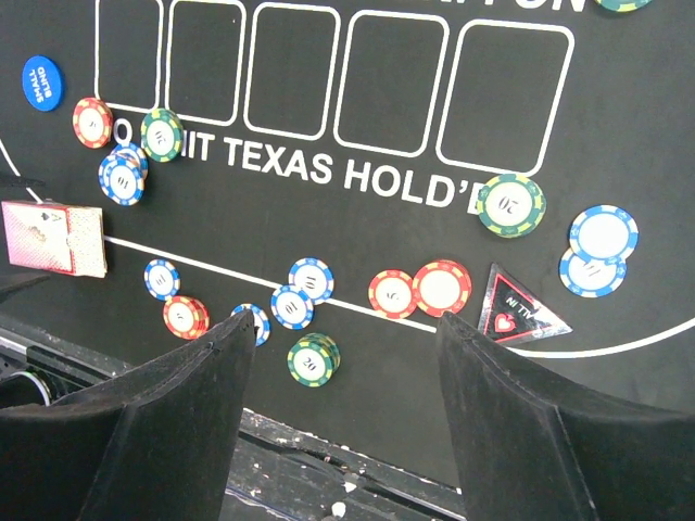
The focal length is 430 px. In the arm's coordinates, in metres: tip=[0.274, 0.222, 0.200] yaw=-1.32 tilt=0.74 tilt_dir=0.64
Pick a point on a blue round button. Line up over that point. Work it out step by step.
Blue round button: at (42, 83)
Spot straight below the gripper: (427, 247)
Offset right in the image ≈ -0.364 m
Offset up in the image ≈ 0.142 m
Image right, in the arm's axes = (cos(yaw), sin(yaw)) = (cos(-1.32), sin(-1.32)) = (0.248, -0.969)
Image up, in the arm's axes = (-sin(yaw), cos(yaw)) = (0.969, 0.248)
Move = offset right · image right + offset up · image up = -0.364 · (0.248, -0.969) + 0.142 · (0.969, 0.248) = (0.047, 0.388) m
New position = tip + move = (0.274, 0.222) + (0.047, 0.388) = (0.321, 0.610) m
Length of the move = √(0.047² + 0.388²) = 0.391 m
Lined up before the move (within 0.02 m)? 0.391 ≥ 0.02, so no
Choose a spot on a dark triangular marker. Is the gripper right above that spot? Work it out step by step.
Dark triangular marker: at (520, 313)
Spot straight below the gripper: (427, 247)
Offset right in the image ≈ 0.068 m
Offset up in the image ≈ -0.043 m
Image right, in the arm's axes = (cos(yaw), sin(yaw)) = (cos(-1.32), sin(-1.32)) = (0.248, -0.969)
Image up, in the arm's axes = (-sin(yaw), cos(yaw)) = (0.969, 0.248)
Move = offset right · image right + offset up · image up = 0.068 · (0.248, -0.969) + (-0.043) · (0.969, 0.248) = (-0.025, -0.077) m
New position = tip + move = (0.274, 0.222) + (-0.025, -0.077) = (0.249, 0.145) m
Length of the move = √((-0.025)² + (-0.077)²) = 0.081 m
Lined up (within 0.02 m)? 0.081 ≥ 0.02, so no
